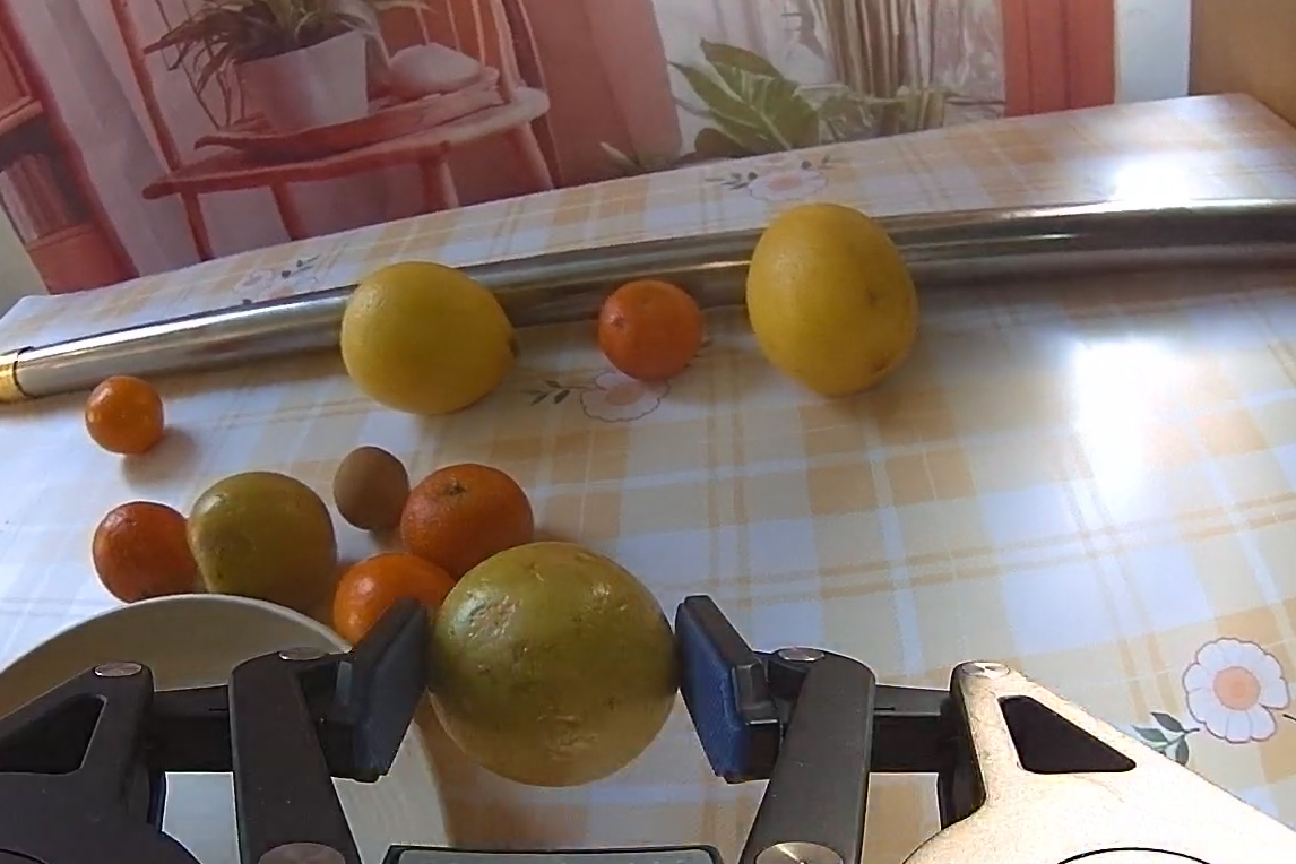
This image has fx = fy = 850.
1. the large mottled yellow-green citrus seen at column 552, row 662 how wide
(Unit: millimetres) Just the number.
38
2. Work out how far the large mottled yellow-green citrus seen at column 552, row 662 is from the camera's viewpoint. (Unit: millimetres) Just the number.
120
